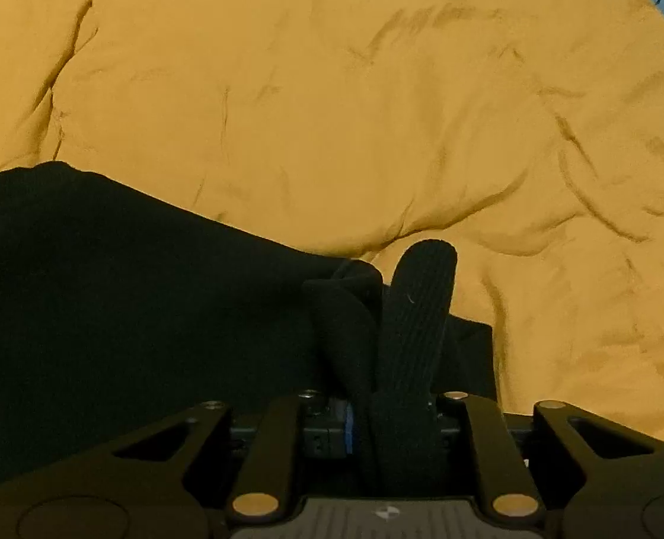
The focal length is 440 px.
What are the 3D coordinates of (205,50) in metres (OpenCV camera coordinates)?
(-0.097, -0.159, 0.289)

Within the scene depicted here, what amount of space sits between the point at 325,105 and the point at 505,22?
23.1cm

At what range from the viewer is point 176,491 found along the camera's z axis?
0.203 feet

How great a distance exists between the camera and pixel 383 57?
30.6 centimetres

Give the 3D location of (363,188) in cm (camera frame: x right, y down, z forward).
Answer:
(1.8, -4.7, 25.7)

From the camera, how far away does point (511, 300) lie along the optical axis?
0.234 m

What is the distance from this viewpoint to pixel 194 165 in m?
0.253

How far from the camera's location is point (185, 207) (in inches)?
9.53

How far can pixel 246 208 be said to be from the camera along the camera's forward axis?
245 millimetres

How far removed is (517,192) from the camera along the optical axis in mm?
264

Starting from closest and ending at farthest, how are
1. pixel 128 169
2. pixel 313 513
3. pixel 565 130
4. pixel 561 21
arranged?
pixel 313 513
pixel 128 169
pixel 565 130
pixel 561 21

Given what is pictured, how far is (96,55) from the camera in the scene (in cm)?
27.6

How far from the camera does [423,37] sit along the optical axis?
1.064 ft

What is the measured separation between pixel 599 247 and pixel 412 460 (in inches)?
9.14

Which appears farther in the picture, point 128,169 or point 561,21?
point 561,21

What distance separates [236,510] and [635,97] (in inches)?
18.91

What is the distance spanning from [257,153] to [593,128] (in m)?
0.268

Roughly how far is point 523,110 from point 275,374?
26.9 centimetres

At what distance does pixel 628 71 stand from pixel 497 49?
0.610 ft

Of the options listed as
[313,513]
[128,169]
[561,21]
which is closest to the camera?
[313,513]

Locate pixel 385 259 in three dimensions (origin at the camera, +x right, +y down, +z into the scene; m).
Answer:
(0.029, -0.006, 0.242)

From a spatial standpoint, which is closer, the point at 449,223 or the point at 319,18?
the point at 449,223

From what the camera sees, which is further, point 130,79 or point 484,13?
point 484,13
